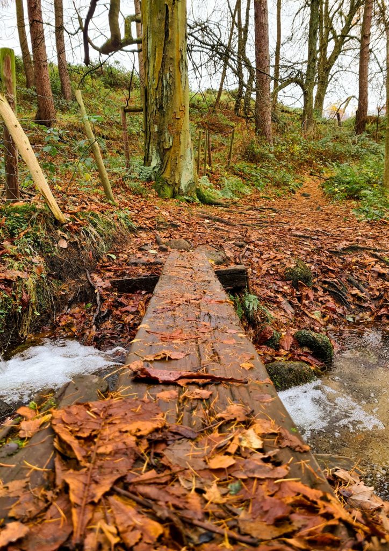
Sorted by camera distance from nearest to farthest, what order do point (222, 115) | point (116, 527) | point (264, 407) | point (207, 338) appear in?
point (116, 527) < point (264, 407) < point (207, 338) < point (222, 115)

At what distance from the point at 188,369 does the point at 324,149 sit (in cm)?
1556

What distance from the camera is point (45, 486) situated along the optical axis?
1.00 m

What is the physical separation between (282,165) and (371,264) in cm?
841

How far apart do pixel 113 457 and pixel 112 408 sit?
279 millimetres

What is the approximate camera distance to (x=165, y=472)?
1.05 meters

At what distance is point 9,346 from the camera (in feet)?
11.0

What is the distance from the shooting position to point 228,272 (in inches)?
154

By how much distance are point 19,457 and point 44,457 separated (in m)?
0.09

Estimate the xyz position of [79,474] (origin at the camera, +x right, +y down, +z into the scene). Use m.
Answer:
(-0.37, 0.64, 1.01)

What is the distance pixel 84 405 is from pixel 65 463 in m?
0.29

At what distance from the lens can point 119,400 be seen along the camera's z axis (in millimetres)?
1413

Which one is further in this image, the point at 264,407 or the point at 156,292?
the point at 156,292

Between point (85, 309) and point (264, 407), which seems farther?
point (85, 309)

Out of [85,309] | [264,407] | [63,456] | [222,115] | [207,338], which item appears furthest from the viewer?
[222,115]

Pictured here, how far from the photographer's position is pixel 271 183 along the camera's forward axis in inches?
438

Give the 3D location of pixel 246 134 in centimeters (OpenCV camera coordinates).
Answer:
(207, -562, 1245)

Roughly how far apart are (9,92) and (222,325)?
12.7 feet

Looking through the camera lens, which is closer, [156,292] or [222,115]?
[156,292]

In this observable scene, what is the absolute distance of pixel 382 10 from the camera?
12.0 metres

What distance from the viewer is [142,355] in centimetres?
188

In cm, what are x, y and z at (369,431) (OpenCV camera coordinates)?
(148, 131, 263)

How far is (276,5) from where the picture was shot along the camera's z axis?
1930 centimetres
